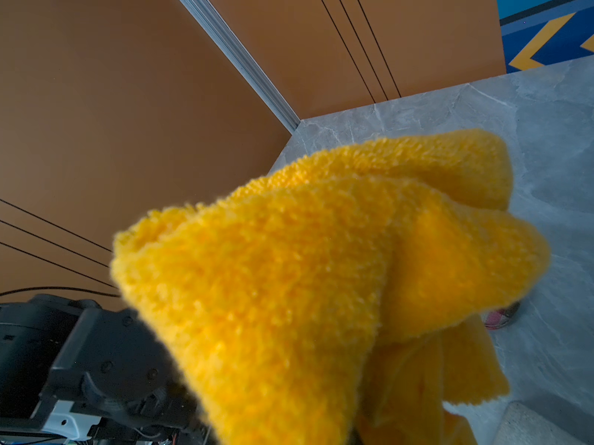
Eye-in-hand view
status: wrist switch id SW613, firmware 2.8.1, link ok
Q: How far away from the viewer does the point at (276,144) sit in inches? Tell me briefly.
A: It's 34.9 in away.
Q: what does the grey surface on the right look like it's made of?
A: It looks like polished stone or marble-effect tile.
Q: Distance from camera to the point at (532,148) minus distance to the point at (542,306): what is it in inches? Tell me briefly.
A: Roughly 3.1 in.
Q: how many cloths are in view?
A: There is one cloth in view.
Q: In terms of distance from the camera, does the point at (18,283) exceed the point at (428,129)? Write 1 for yes and 0 for no.
A: 1
Q: Does the fluffy yellow cloth seen at (322,277) or the point at (61,53) sit farther from the camera? Tell me briefly.
A: the point at (61,53)
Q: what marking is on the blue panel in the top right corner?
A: It has yellow-orange angled chevron shapes on it.
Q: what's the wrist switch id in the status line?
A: The wrist switch id is SW613.
